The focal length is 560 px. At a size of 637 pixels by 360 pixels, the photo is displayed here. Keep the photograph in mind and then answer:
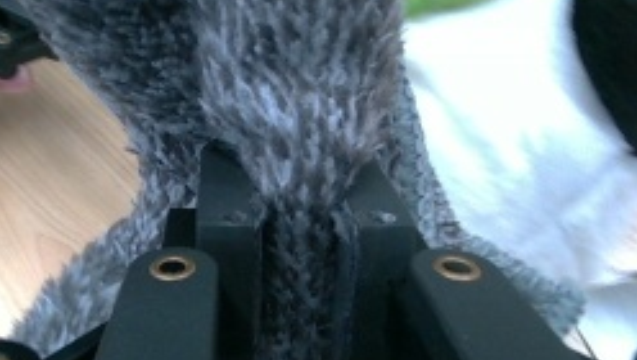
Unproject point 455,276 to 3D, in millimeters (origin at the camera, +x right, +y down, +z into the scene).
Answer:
(17, 12, 76)

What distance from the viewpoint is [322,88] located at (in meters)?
0.081

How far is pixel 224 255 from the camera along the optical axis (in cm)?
7.8

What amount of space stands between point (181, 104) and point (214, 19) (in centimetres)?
1.8

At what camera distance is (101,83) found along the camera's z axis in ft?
0.297

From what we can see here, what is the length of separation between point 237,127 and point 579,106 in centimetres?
11.3

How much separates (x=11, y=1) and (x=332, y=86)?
0.584 feet

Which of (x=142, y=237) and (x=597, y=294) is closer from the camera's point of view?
(x=142, y=237)

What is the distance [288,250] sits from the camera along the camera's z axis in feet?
0.283

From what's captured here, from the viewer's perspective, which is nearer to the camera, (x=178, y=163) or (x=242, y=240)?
(x=242, y=240)

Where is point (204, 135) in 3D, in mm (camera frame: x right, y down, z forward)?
(-20, -8, 95)

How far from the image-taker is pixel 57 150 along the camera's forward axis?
298 millimetres

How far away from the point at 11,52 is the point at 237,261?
0.172 metres

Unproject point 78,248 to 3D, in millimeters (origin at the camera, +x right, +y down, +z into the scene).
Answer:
(-124, 36, 276)

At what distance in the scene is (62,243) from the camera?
279mm

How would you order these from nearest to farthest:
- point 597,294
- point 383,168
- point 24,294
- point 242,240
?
point 242,240
point 383,168
point 597,294
point 24,294

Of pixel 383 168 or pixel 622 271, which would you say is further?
pixel 622 271

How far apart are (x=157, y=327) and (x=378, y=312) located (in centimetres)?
3.4

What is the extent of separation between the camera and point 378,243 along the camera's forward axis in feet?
0.261

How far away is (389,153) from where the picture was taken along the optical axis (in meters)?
0.101

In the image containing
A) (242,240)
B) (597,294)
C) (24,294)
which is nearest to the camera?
(242,240)

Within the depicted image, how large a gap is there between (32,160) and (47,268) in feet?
0.219

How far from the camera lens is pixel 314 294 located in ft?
0.291
